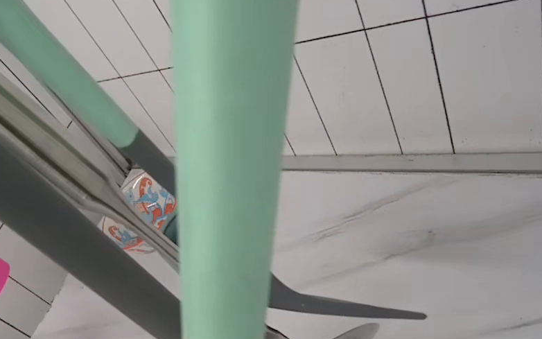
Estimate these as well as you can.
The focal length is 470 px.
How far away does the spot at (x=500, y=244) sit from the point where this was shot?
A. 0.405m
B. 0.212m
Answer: A.
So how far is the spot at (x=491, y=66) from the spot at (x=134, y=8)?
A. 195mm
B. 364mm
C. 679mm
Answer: B.
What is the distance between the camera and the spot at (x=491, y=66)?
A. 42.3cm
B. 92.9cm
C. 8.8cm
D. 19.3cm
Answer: A.
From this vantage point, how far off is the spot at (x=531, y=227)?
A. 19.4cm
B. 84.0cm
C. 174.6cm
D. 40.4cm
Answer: D.
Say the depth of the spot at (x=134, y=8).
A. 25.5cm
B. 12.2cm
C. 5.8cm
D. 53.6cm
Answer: D.
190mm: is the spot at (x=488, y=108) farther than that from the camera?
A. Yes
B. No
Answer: A.
